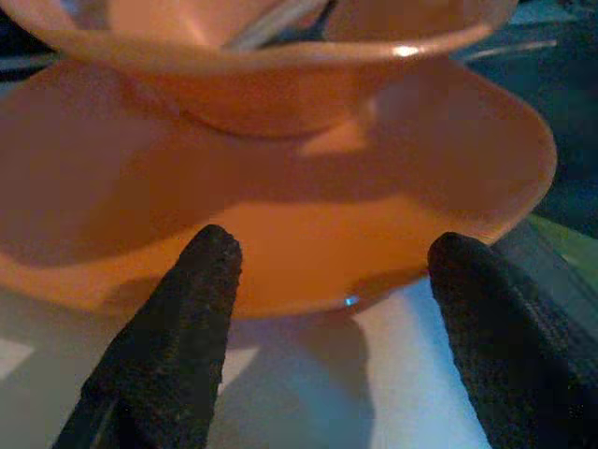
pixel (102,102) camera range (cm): 16.3
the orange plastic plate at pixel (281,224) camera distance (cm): 13.2
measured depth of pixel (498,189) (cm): 13.1
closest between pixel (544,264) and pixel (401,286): pixel (401,286)
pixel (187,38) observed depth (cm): 18.4
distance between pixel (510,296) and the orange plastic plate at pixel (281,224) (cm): 7.8
